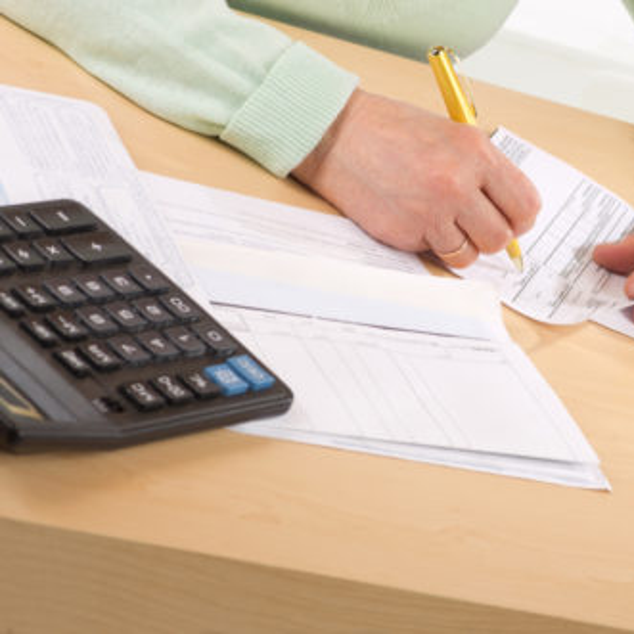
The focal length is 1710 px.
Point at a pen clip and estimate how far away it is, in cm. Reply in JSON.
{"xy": [454, 73], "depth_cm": 94.4}
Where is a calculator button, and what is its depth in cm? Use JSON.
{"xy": [98, 248], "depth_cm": 73.1}
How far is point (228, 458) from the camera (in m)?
0.69
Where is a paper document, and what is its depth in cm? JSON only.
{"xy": [393, 364], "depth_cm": 77.1}
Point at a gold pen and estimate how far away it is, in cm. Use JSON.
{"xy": [460, 112], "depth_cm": 94.2}
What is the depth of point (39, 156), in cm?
80.9
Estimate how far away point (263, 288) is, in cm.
78.6
